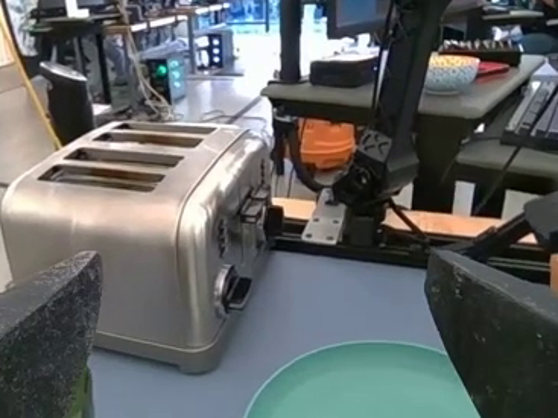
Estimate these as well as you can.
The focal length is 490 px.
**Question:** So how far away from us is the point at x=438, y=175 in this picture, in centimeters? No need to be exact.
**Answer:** 91 centimeters

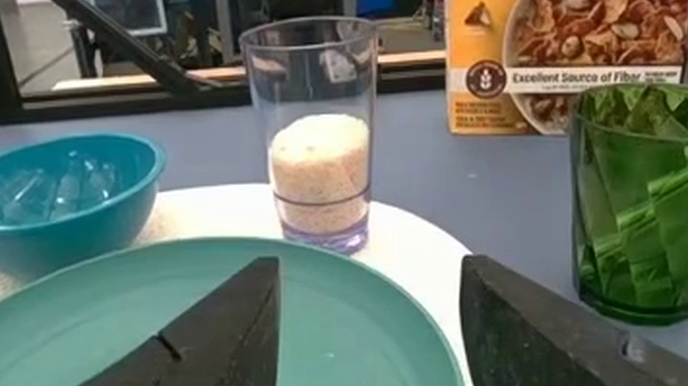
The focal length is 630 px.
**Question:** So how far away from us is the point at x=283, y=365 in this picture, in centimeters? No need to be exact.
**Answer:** 31 centimeters

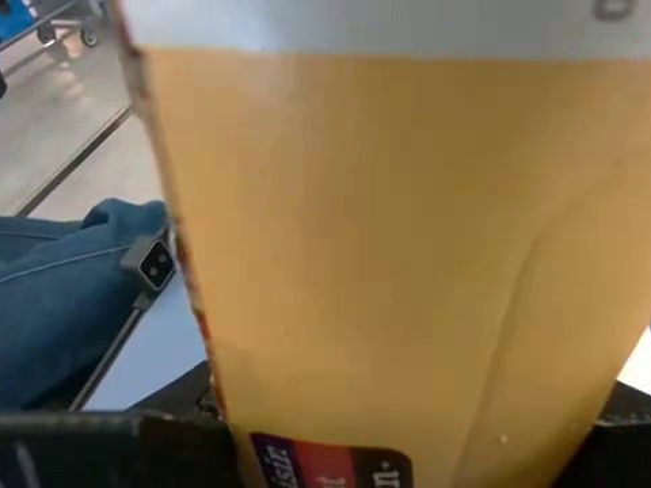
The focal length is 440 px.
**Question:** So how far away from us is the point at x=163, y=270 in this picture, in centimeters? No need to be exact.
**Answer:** 49 centimeters

